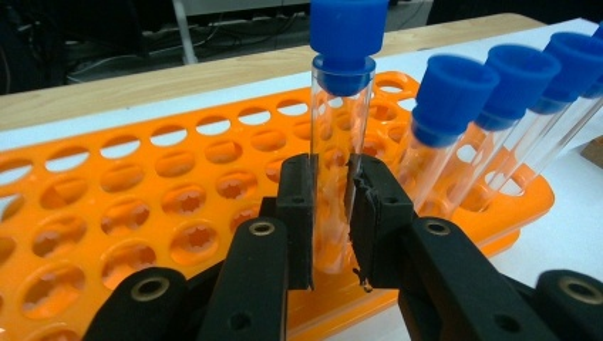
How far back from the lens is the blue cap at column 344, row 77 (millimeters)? 61 mm
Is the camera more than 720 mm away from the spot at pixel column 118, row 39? Yes
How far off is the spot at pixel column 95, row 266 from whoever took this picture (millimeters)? 106 mm
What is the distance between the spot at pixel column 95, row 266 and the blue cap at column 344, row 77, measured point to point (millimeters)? 105 mm
